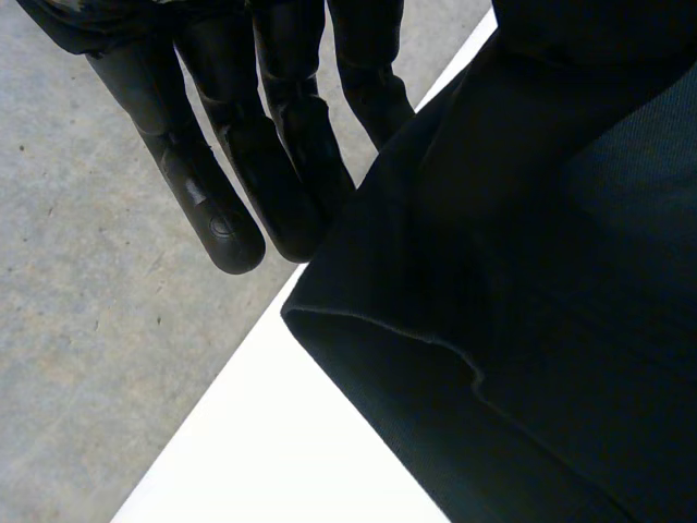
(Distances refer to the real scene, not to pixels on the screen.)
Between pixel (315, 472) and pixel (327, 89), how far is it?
Around 46.4 cm.
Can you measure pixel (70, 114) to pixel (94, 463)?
About 39.5 cm.
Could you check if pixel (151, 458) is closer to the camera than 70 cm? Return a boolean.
true
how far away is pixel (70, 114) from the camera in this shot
45.1 cm, roughly.
